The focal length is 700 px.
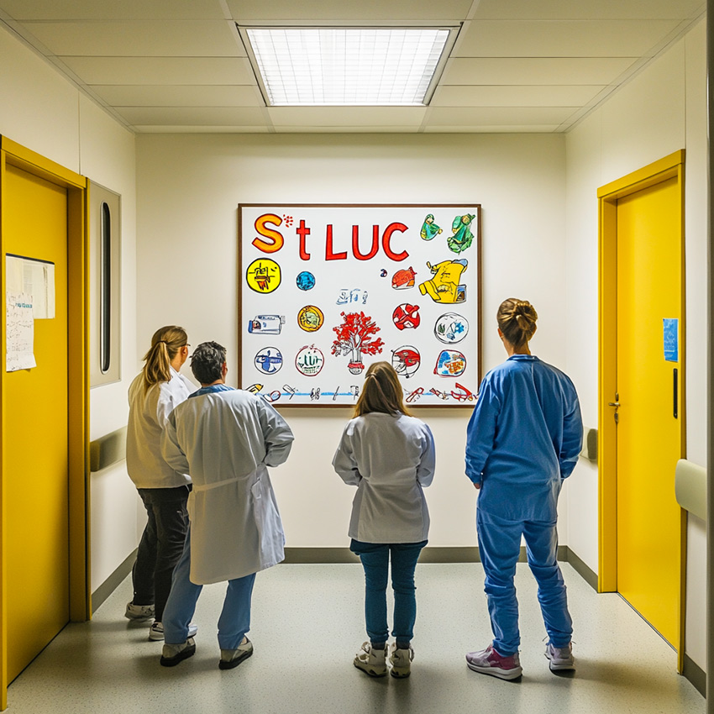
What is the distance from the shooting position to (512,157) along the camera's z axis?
4.21 meters

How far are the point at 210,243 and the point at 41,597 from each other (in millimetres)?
2134

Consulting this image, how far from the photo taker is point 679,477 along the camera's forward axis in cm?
275

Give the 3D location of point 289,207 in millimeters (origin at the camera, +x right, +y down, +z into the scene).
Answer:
(-403, -894, 4156)

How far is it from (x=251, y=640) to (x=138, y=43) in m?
2.61

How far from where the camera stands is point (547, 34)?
2746mm

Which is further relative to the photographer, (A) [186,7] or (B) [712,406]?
(A) [186,7]

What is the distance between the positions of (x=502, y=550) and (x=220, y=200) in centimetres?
262

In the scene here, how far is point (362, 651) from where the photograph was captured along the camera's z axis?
3016 mm

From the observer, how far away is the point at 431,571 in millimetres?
4086

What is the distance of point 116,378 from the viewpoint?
12.6 ft

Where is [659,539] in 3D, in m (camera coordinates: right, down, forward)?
(1.39, 0.84, 3.19)

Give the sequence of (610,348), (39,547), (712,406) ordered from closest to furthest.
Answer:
(712,406)
(39,547)
(610,348)

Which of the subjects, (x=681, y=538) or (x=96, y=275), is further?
(x=96, y=275)

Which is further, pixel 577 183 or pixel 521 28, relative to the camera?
pixel 577 183

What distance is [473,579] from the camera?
3.95 metres

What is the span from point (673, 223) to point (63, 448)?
9.67ft

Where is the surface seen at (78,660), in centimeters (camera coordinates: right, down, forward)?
(-119, 129, 297)

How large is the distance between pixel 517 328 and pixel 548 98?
1.47 metres

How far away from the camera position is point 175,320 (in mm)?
4203

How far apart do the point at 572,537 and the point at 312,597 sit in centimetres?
162

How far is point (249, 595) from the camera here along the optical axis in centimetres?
291

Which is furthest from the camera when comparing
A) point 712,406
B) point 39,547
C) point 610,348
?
point 610,348
